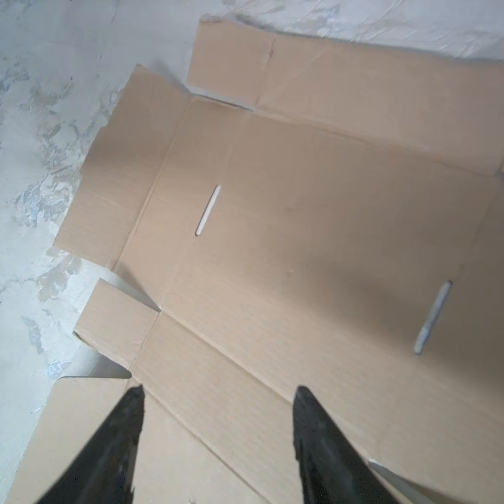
Question: Is the cardboard at pixel (364,207) on the left or right of the gripper as seen in the photo? Use a full sentence.
Answer: To center on the cardboard at pixel (364,207), the arm must translate right.

Question: Forward gap along the tool axis between gripper tips and the cardboard at pixel (364,207), in mm? No need to be exact. Use a full sentence.
Answer: Projected onto the approach axis, the distance from the fingertips to the cardboard at pixel (364,207) comes to 102 millimetres.

Question: In the end effector's frame, what's the up/down move from the current aim to the cardboard at pixel (364,207), in mm? No need to be exact. Use a full sentence.
Answer: The up/down offset of the cardboard at pixel (364,207) from the tool axis, in the end effector's frame, is 26 millimetres up.

